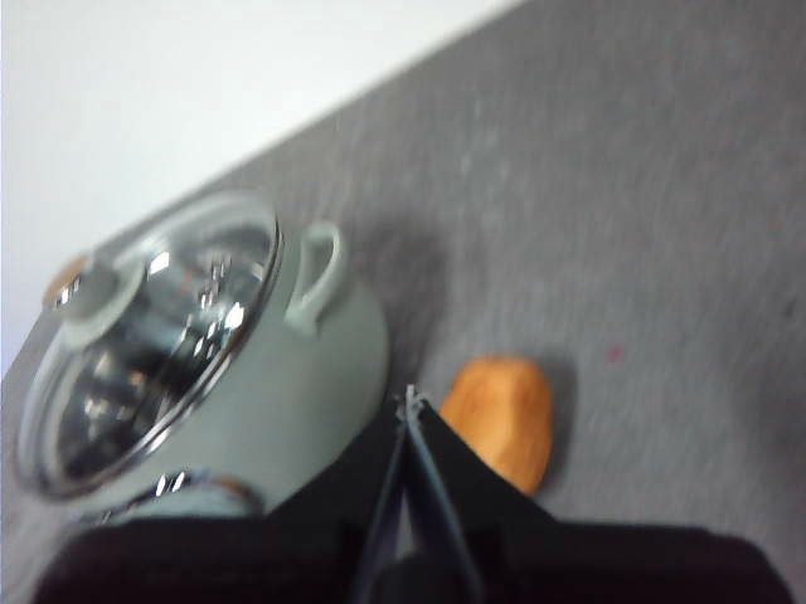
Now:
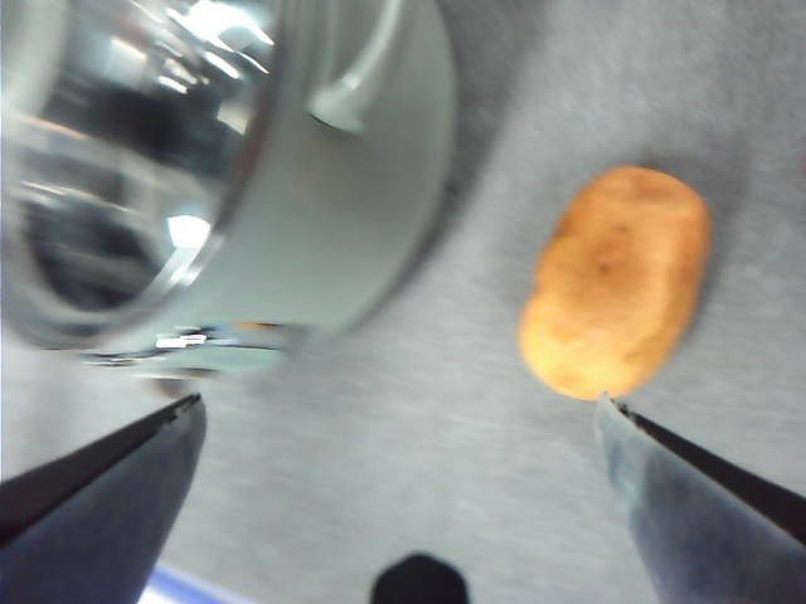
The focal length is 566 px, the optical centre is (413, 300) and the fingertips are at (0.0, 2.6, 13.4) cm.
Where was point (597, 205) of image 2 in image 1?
[467, 374]
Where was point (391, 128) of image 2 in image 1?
[338, 348]
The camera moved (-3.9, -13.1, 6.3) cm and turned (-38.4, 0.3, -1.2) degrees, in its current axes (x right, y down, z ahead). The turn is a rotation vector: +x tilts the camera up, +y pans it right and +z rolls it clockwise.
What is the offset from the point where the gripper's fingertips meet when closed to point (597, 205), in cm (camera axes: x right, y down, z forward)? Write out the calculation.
Same point in image 1: (467, 374)
Lens distortion: small
Without the rotation = (467, 374) rotated by (38.4, -0.3, 1.2) degrees = (475, -38)
Parallax in y = -38 - 205 = -243 px
Pixels from centre = -38 - 300 = -338 px
Depth = (focal length * move down - pixels from centre * move ahead) / parallax = (566 * (-13.1) - (-338) * 6.3) / (-243) = (-7414.6 - (-2129.4)) / (-243) = -5285.2 / (-243) = 21.7 cm
Right of the camera = (x - centre x) * depth / focal length = (597 - 413) * 21.7 / 566 = 7.1 cm
Down from the camera = (y - centre y) * depth / focal length = (205 - 300) * 21.7 / 566 = -3.6 cm
From the fingertips = (right, down, depth) - fingertips = (7.1, -3.6, 21.7) - (0.0, 2.6, 13.4) = (7.1, -6.2, 8.3) cm
Would the fingertips close on that exact spot? no
